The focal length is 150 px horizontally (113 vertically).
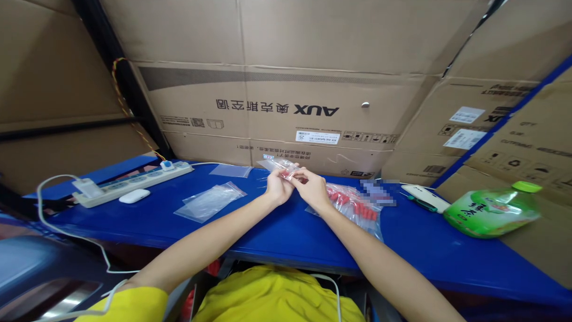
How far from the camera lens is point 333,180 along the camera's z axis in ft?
2.038

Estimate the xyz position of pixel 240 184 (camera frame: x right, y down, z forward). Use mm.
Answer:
(-162, 109, 529)

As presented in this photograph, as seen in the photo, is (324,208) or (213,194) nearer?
(324,208)

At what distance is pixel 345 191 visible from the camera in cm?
45.8

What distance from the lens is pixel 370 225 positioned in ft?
1.249

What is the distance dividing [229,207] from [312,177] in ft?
0.849

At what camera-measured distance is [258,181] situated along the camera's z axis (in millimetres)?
552

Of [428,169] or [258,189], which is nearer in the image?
[258,189]

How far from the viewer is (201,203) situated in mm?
415

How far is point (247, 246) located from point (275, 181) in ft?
0.637

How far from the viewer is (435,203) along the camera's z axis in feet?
1.651

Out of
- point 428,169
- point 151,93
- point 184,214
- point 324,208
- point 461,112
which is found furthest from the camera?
point 428,169

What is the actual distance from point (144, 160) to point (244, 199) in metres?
0.483

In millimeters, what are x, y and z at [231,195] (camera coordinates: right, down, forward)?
(-167, 142, 458)

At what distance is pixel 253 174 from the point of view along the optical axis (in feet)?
1.956

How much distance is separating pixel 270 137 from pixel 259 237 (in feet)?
1.322

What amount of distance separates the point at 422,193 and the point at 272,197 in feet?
1.889

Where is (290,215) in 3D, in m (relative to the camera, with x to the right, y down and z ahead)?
(0.013, 0.192, 0.392)

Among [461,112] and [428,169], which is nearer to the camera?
[461,112]

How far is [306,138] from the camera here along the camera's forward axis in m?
0.526

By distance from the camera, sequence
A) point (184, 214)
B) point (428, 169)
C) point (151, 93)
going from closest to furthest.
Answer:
point (184, 214) → point (151, 93) → point (428, 169)

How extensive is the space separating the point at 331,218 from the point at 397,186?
0.447 metres

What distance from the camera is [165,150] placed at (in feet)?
2.128
